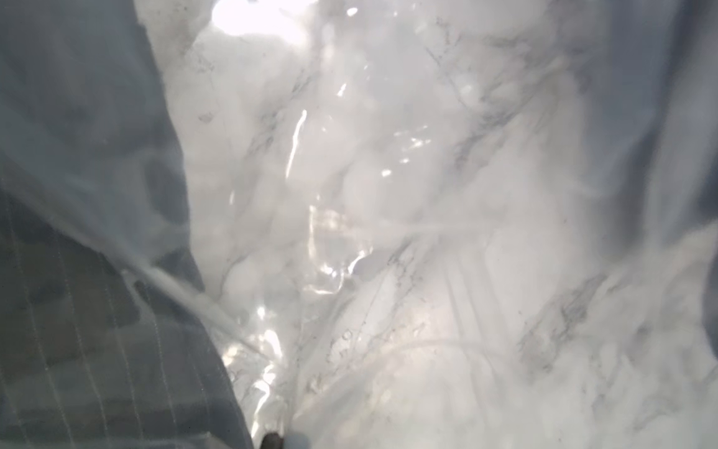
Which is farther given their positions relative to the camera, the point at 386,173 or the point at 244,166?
the point at 386,173

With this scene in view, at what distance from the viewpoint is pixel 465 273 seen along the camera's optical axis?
250 mm

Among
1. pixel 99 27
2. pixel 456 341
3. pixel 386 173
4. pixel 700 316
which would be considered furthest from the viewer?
pixel 700 316

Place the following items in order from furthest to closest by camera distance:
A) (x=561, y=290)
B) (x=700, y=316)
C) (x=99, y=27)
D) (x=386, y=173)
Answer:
(x=700, y=316) → (x=561, y=290) → (x=386, y=173) → (x=99, y=27)

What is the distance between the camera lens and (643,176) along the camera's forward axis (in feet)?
0.97

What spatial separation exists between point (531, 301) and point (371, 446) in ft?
0.40

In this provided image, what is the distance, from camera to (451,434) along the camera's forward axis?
0.26 meters

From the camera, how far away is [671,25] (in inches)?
11.51

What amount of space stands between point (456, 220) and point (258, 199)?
0.363 feet

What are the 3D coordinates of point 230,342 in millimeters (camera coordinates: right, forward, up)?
(-63, 196, -54)

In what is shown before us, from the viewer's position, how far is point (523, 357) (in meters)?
0.27

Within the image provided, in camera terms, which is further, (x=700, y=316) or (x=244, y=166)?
(x=700, y=316)

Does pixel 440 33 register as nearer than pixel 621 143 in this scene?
Yes

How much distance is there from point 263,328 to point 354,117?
0.11 metres

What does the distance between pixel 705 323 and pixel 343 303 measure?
263 millimetres

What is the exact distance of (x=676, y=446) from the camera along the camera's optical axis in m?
0.33

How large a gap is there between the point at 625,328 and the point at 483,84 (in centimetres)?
17.6

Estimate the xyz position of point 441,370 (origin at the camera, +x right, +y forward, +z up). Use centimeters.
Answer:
(4.3, 24.9, -7.6)

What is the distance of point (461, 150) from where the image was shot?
0.787 feet

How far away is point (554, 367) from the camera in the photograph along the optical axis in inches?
11.13

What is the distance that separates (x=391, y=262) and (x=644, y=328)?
0.609ft

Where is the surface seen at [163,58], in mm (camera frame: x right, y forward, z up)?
(-86, 170, 69)

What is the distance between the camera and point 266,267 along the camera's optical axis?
0.20 meters
